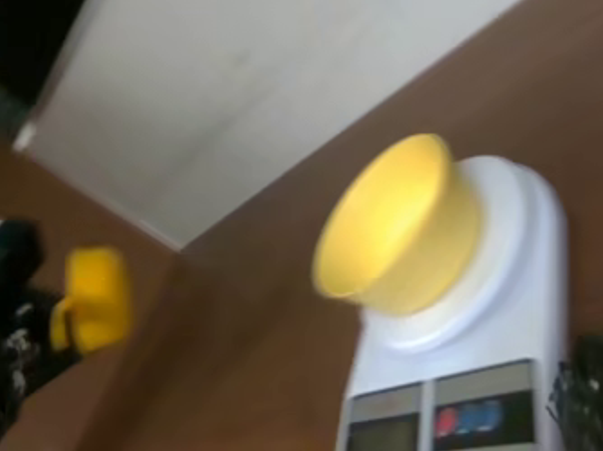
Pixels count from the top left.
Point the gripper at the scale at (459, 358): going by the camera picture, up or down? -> down
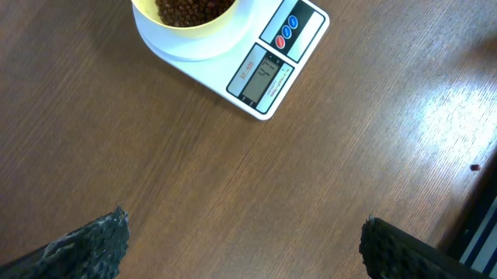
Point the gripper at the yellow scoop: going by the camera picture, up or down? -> up
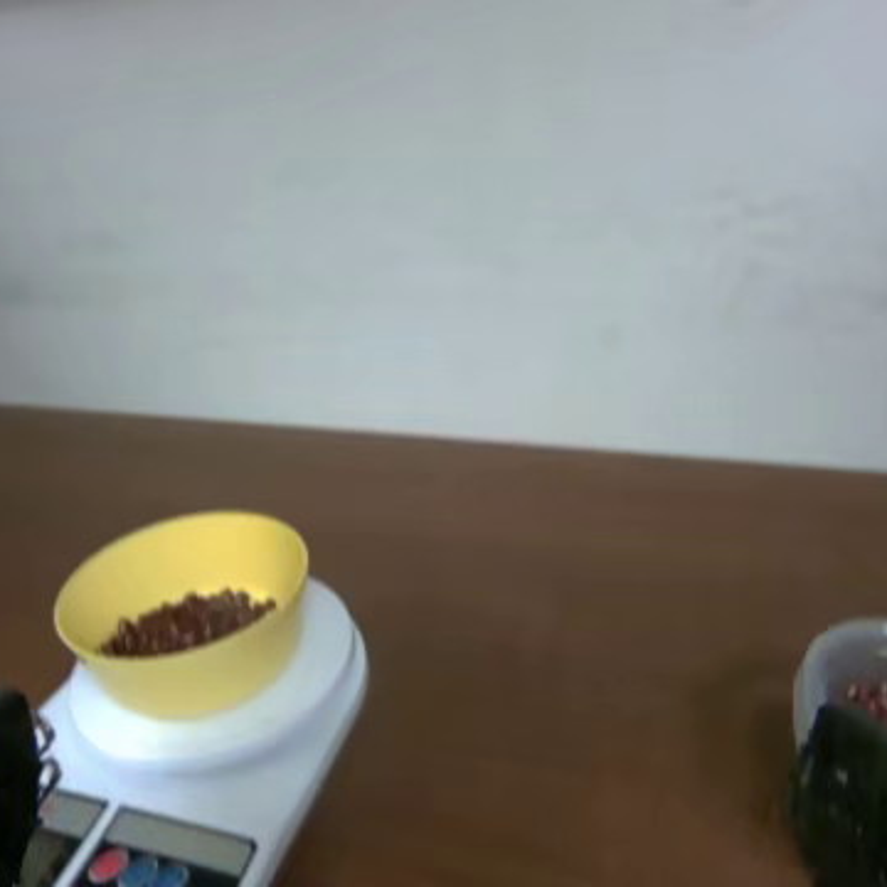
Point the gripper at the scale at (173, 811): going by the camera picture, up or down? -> down
